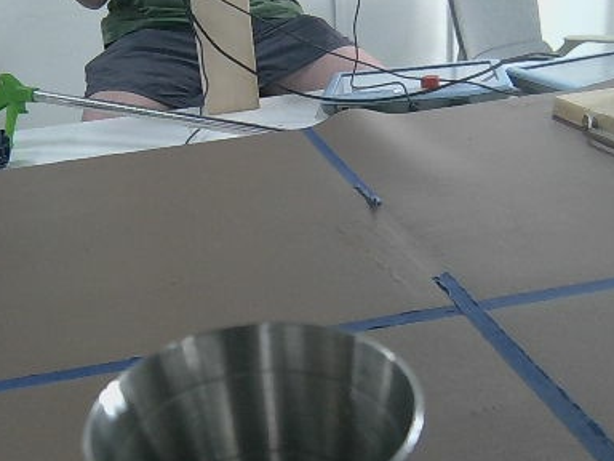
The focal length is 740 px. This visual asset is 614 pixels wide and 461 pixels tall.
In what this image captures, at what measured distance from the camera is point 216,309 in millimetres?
391

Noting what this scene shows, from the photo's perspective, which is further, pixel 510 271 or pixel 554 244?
pixel 554 244

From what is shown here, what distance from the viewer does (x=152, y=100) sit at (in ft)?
4.909

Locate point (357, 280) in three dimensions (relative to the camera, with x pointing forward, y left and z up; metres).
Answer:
(0.411, -0.028, -0.028)

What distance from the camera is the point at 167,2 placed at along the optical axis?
5.314 feet

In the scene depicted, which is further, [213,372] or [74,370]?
[74,370]

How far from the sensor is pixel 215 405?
12.5cm

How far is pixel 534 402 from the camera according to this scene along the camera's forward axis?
29.5cm

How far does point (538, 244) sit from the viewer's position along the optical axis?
43.7 centimetres

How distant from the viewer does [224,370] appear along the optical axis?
126 millimetres

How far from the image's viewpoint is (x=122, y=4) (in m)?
1.685

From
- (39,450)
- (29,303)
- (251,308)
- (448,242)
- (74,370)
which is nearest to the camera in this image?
(39,450)

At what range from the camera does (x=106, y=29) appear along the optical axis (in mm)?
1684

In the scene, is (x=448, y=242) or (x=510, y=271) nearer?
(x=510, y=271)

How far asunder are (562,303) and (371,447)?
276 mm

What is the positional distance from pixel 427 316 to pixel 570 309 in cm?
6.7

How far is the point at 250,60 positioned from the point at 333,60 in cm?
30.9

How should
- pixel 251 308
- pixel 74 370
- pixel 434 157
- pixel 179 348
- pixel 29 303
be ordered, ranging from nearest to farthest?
pixel 179 348, pixel 74 370, pixel 251 308, pixel 29 303, pixel 434 157

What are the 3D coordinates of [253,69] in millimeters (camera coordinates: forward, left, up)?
(1306, 94, 278)

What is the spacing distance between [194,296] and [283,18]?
1.357 meters

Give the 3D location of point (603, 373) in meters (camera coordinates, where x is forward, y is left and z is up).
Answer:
(0.310, -0.122, -0.059)

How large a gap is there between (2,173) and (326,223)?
352 mm

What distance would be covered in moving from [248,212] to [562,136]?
0.277m
